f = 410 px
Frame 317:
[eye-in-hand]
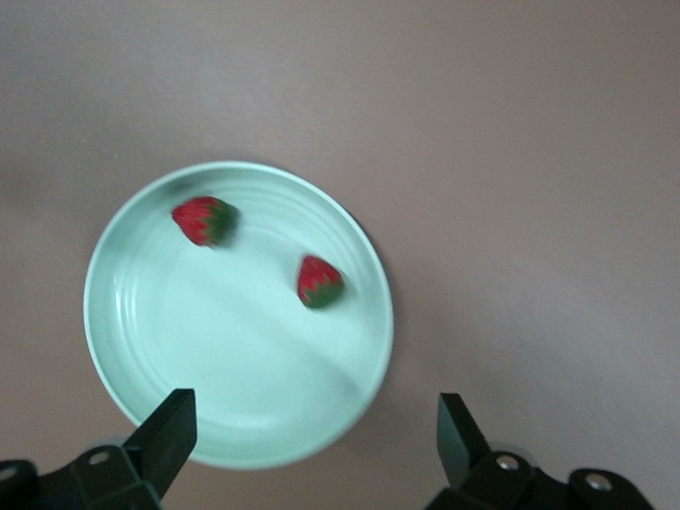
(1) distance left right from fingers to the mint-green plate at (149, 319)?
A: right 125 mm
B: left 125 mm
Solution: B
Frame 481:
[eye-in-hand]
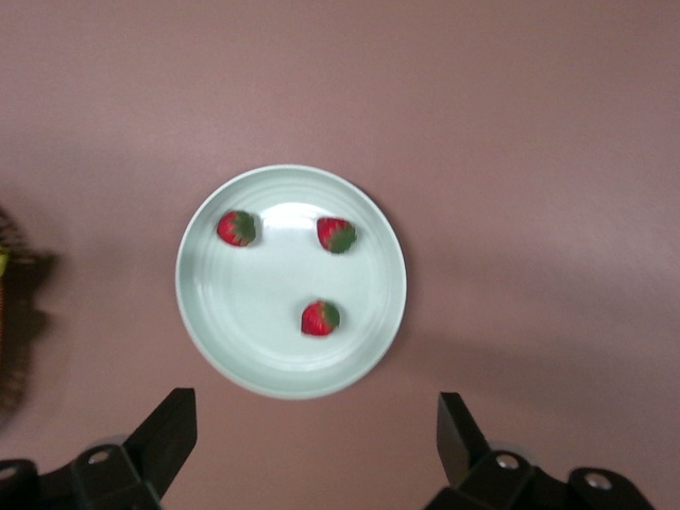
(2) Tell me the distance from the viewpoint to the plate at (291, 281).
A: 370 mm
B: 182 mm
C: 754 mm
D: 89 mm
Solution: A
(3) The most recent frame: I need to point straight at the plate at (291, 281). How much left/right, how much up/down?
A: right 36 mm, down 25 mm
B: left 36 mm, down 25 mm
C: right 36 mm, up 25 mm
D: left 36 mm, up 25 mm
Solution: D
